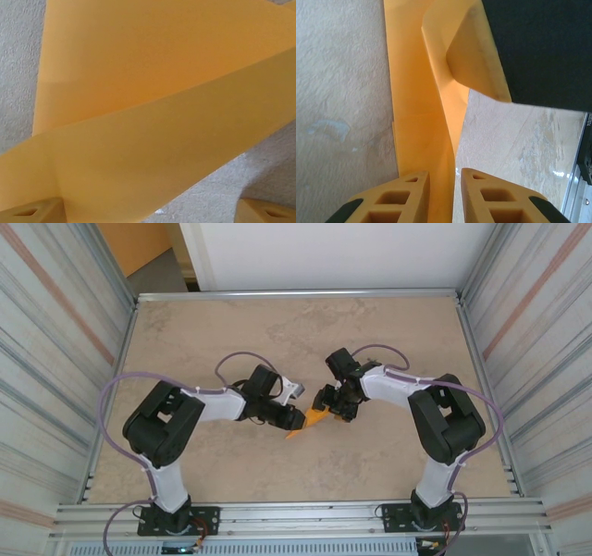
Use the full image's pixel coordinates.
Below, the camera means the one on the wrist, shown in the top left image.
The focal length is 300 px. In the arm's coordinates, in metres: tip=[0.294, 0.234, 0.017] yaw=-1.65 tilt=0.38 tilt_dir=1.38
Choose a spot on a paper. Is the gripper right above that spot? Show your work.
Paper: pixel (159, 75)
Spot straight below the gripper: (152, 211)
Error right in the image ≈ 0.002 m
Error up in the image ≈ 0.044 m
Image right, in the arm's axes = (cos(yaw), sin(yaw)) = (cos(-1.65), sin(-1.65)) = (-0.079, -0.997)
Image up, in the arm's axes = (-sin(yaw), cos(yaw)) = (0.997, -0.079)
Move = error right × image right + error up × image up = 0.002 × (-0.079, -0.997) + 0.044 × (0.997, -0.079) = (0.044, -0.005) m
Target = tip + move = (0.294, 0.234) + (0.044, -0.005) = (0.338, 0.229) m
Distance to move = √(0.044² + (-0.005)²) = 0.044 m
Lined up (within 0.02 m)? 0.044 ≥ 0.02, so no
